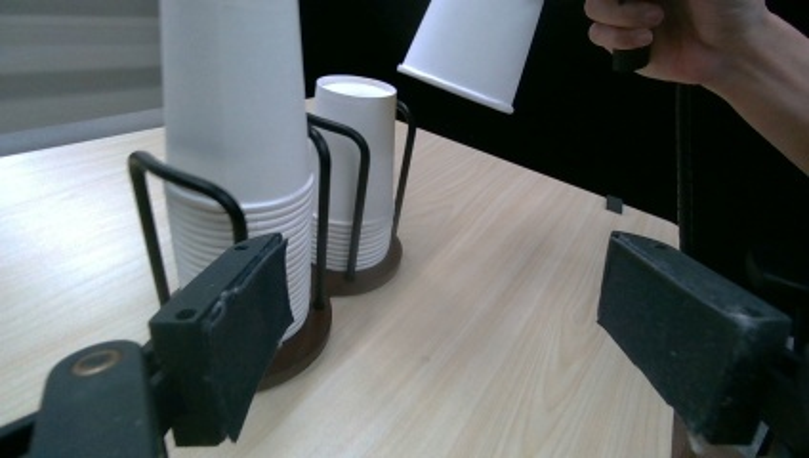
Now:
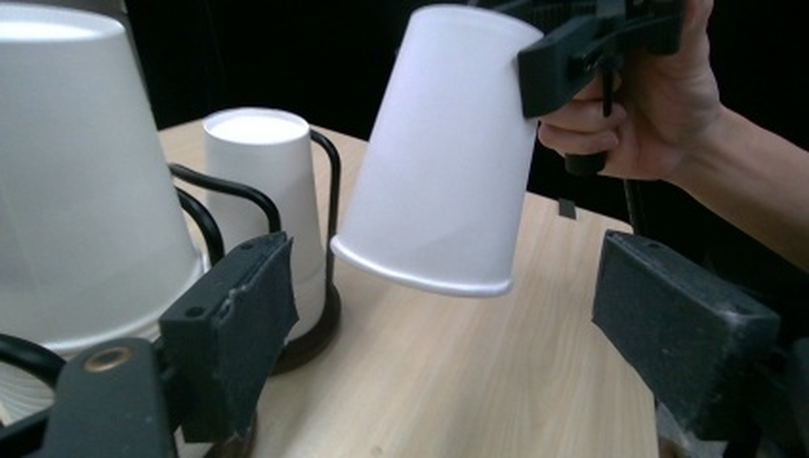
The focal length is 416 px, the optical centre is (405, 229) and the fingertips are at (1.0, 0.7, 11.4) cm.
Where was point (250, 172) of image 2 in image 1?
[350, 118]
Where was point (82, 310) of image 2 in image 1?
[248, 182]
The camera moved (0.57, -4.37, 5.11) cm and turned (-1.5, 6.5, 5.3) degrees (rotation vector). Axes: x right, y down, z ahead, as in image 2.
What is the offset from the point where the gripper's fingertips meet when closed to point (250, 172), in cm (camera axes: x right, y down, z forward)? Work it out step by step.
Match in image 1: (350, 118)
Lens distortion: small
Corrected for the turn = (350, 118) rotated by (1.5, -6.5, -5.3) degrees = (290, 111)
Parallax in y = 111 - 172 = -61 px
Pixels from centre = 111 - 229 = -118 px
Depth = (focal length * move down - pixels from centre * move ahead) / parallax = (416 * (-4.37) - (-118) * 5.11) / (-61) = (-1817.92 - (-602.98)) / (-61) = -1214.94 / (-61) = 19.9 cm
Right of the camera = (x - centre x) * depth / focal length = (250 - 405) * 19.9 / 416 = -7.4 cm
Down from the camera = (y - centre y) * depth / focal length = (172 - 229) * 19.9 / 416 = -2.7 cm
Offset = (right, down, depth) - fingertips = (-7.4, -2.7, 19.9) - (1.0, 0.7, 11.4) = (-8.4, -3.4, 8.5) cm
Between the fingers? no
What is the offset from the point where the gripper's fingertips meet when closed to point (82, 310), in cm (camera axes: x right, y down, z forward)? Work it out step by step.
Match in image 1: (248, 182)
Lens distortion: small
Corrected for the turn = (248, 182) rotated by (1.5, -6.5, -5.3) degrees = (186, 186)
Parallax in y = 186 - 310 = -124 px
Pixels from centre = 186 - 229 = -43 px
Depth = (focal length * move down - pixels from centre * move ahead) / parallax = (416 * (-4.37) - (-43) * 5.11) / (-124) = (-1817.92 - (-219.73)) / (-124) = -1598.19 / (-124) = 12.9 cm
Right of the camera = (x - centre x) * depth / focal length = (82 - 405) * 12.9 / 416 = -10.0 cm
Down from the camera = (y - centre y) * depth / focal length = (310 - 229) * 12.9 / 416 = 2.5 cm
Offset = (right, down, depth) - fingertips = (-10.0, 2.5, 12.9) - (1.0, 0.7, 11.4) = (-11.0, 1.8, 1.5) cm
Between the fingers? no
